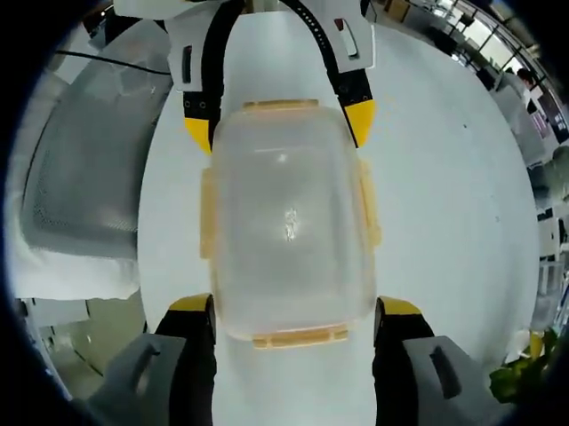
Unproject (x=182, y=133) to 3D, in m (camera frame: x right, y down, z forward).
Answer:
(-0.148, -0.113, 0.208)

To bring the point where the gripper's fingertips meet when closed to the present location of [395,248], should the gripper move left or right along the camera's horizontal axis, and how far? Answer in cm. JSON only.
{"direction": "right", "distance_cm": 10.4}

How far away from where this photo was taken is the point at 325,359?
0.16m

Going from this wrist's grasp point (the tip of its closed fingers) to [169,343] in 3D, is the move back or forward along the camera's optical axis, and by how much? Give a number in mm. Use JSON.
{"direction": "back", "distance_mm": 77}

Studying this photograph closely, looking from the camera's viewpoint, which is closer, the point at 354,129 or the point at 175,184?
the point at 354,129

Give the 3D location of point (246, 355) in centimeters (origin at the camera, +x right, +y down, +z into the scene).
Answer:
(-4.8, 15.0, 15.7)

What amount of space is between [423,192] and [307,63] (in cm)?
27.4

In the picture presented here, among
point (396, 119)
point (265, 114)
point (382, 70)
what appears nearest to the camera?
point (265, 114)

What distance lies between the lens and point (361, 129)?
0.11 meters

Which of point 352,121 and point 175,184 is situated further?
point 175,184

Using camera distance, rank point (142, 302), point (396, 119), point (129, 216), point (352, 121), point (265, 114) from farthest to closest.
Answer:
1. point (396, 119)
2. point (129, 216)
3. point (142, 302)
4. point (265, 114)
5. point (352, 121)

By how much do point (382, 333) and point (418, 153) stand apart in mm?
245

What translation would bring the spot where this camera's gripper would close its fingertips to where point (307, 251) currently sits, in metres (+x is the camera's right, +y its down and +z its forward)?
(0.001, -0.028, 0.017)

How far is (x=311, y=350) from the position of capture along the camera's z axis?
0.16 metres

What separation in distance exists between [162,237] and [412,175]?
1.037 ft

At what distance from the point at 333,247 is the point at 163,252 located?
0.603 feet

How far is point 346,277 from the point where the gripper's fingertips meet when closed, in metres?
0.03

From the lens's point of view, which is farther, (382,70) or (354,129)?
(382,70)

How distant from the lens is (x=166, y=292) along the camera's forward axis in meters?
0.17

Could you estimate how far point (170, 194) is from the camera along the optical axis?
0.624 ft

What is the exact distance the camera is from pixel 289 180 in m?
0.16

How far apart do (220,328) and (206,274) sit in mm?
61

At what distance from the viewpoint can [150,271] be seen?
171 mm

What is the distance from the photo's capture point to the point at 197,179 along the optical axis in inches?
7.65

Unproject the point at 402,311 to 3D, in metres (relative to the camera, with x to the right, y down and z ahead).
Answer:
(0.059, 0.051, 0.077)

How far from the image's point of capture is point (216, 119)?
12.1cm

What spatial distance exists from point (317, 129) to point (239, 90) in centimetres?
16.0
